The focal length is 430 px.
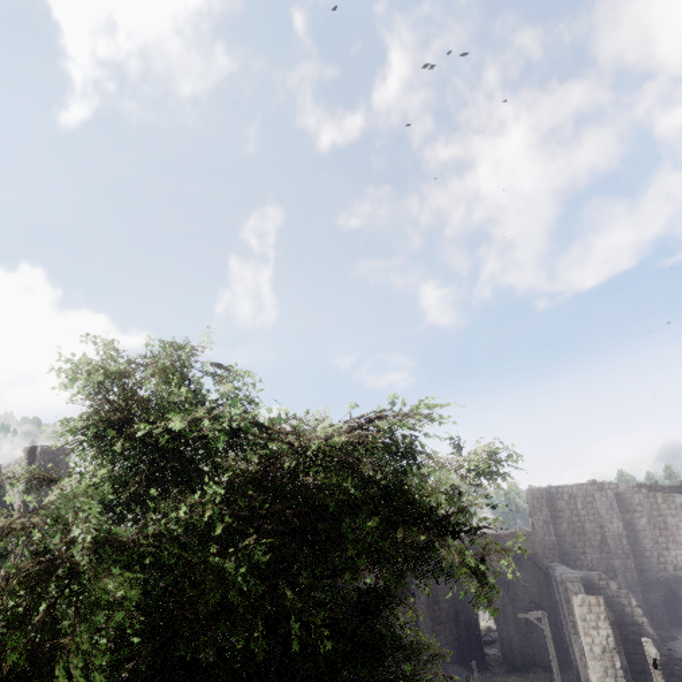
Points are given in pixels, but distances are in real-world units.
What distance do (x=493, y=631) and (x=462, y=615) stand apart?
60.7 ft

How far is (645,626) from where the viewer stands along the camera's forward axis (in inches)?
983

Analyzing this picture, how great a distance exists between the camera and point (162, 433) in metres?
6.99

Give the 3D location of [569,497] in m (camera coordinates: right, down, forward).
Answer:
(19.28, 13.55, 37.07)

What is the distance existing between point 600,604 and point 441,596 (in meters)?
16.2

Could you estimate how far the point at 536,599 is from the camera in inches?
1374

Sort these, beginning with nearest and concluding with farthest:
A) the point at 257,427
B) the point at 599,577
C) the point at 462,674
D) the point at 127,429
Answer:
the point at 257,427
the point at 127,429
the point at 599,577
the point at 462,674

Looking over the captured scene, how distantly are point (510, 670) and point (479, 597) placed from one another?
36135 mm

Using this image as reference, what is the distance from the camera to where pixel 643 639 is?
16116 mm

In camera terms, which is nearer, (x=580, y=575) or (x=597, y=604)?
(x=597, y=604)

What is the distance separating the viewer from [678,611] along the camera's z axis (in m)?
38.2

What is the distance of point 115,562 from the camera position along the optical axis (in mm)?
4749

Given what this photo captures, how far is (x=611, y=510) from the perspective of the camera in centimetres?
3549

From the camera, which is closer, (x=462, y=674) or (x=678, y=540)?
(x=462, y=674)

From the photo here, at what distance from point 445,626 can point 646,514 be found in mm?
18326

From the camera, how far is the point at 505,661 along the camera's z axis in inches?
1310

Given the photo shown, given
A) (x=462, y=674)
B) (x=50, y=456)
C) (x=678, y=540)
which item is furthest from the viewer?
(x=678, y=540)

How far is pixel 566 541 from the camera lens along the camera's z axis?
35.9 metres

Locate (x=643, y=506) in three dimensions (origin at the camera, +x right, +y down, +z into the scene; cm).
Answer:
(2413, 1355, 3527)

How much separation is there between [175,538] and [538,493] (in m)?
39.0

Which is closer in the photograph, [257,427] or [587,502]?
[257,427]

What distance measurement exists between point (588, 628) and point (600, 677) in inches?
79.2

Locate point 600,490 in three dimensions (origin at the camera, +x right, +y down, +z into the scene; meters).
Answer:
(21.52, 12.75, 36.58)
